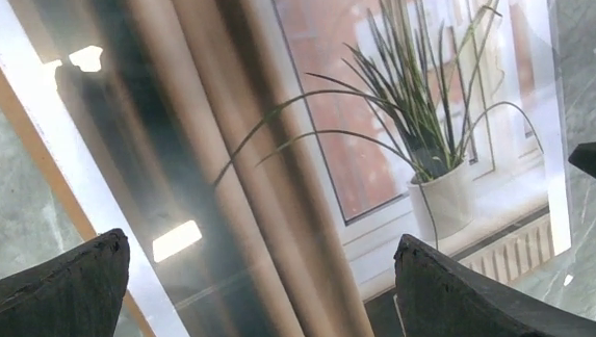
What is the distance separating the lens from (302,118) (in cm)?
25.2

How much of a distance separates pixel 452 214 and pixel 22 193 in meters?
0.258

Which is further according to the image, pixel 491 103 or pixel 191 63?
pixel 491 103

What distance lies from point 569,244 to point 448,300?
311 mm

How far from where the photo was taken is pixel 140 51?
0.707ft

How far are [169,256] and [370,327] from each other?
14.9 centimetres

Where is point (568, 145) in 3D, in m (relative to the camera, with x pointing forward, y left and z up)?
(0.332, -0.195, 0.017)

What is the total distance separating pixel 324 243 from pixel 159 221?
0.100m

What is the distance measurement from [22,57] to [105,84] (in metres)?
0.037

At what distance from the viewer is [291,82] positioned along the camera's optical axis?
0.802ft

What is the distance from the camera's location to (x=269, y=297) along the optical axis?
275 mm

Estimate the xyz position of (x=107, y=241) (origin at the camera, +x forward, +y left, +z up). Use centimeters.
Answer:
(12.8, 5.6, -2.1)

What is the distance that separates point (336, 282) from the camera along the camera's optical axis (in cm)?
28.8

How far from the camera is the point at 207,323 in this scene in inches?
10.44

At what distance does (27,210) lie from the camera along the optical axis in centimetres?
21.7

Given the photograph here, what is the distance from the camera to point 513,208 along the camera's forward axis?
1.061 ft

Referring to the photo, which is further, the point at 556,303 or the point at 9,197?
the point at 556,303

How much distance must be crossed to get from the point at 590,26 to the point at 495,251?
0.165 m

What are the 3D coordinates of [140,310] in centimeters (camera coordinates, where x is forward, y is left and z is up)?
(24.9, 9.0, -8.1)

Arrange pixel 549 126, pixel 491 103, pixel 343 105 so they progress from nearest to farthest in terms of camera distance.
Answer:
pixel 343 105 → pixel 491 103 → pixel 549 126

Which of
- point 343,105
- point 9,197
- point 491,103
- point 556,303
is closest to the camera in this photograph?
point 9,197

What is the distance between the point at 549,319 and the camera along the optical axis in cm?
8.0

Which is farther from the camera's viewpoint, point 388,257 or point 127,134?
point 388,257
